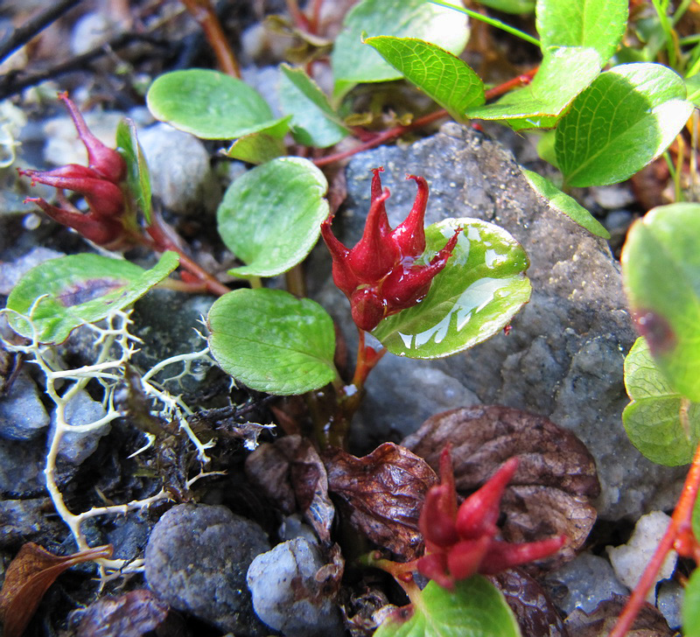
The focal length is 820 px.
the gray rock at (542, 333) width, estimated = 3.4 cm
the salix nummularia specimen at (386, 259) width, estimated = 1.6 cm
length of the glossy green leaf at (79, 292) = 2.0 cm
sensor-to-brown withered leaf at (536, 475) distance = 8.8 cm
